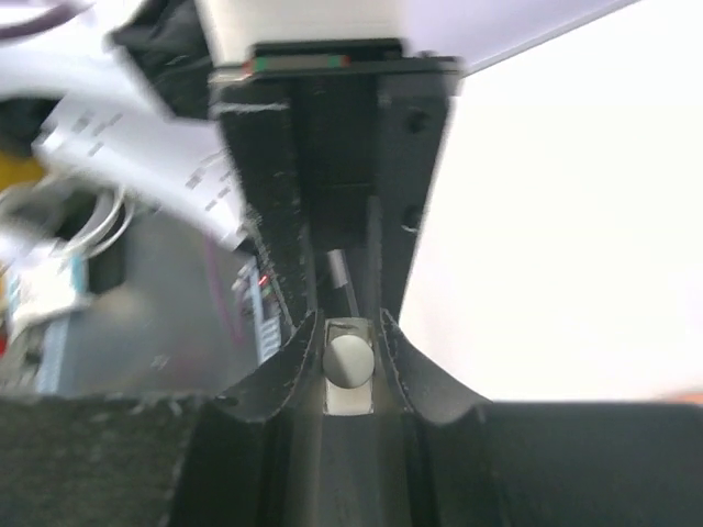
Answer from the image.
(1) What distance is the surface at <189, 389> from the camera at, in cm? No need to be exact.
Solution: The camera is 55 cm from the surface at <189, 389>.
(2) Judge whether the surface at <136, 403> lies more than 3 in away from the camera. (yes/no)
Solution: no
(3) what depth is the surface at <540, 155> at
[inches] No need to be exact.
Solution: About 21 in.
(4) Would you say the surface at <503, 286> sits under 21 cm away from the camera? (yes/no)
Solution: no
